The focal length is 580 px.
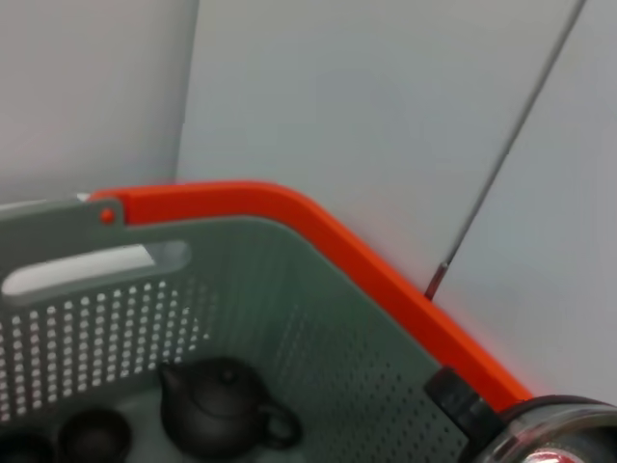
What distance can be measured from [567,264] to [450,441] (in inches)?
4.94

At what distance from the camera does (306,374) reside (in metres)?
0.43

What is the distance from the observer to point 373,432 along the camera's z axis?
388 mm

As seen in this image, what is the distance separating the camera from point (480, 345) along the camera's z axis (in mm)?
323

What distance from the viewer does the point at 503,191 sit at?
11.71 inches

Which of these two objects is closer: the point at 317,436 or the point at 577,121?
the point at 577,121

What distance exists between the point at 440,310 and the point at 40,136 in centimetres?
46.3

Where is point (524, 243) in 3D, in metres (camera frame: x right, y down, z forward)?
(0.105, 0.004, 0.293)

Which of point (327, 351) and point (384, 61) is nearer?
point (384, 61)

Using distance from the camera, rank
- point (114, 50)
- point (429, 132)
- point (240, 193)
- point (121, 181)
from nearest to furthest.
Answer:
point (429, 132), point (240, 193), point (114, 50), point (121, 181)

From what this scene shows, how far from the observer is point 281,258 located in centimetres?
41.6

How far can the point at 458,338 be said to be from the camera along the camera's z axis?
31.8 cm

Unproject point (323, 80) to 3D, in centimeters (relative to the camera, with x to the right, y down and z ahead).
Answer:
(0.6, -10.6, 40.3)

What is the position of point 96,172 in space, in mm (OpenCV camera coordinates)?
(-245, -71, 663)

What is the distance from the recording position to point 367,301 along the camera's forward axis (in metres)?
0.36

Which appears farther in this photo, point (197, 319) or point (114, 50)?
point (114, 50)

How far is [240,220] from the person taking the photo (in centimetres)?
39.3

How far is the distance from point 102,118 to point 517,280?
0.49 meters

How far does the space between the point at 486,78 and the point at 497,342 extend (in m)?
0.14

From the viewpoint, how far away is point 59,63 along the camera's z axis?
0.56m

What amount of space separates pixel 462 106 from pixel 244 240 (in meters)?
0.17

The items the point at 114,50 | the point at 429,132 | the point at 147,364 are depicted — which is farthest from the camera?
the point at 114,50

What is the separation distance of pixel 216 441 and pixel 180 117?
0.40 m
